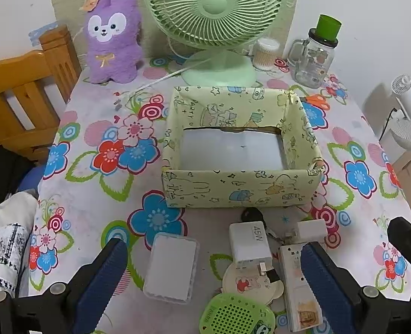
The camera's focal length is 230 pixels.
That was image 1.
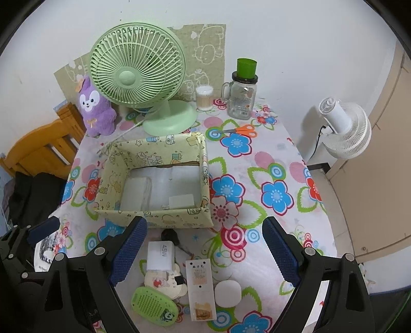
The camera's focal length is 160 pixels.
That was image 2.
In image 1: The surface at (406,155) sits 1031 mm from the camera.
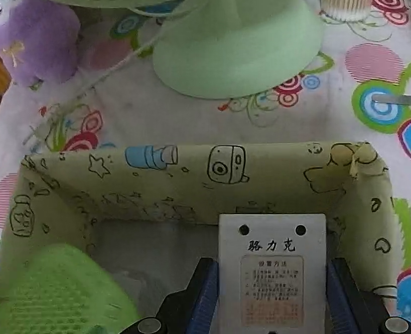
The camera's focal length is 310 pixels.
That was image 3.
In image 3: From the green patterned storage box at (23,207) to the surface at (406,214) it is 250 mm.
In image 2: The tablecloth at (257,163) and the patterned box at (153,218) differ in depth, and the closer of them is the patterned box.
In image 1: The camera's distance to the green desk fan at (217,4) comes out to 274 mm.
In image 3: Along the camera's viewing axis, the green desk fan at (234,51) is 263 mm out.
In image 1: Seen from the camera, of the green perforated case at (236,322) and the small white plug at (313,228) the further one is the small white plug.
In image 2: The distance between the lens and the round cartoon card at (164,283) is 232 mm.
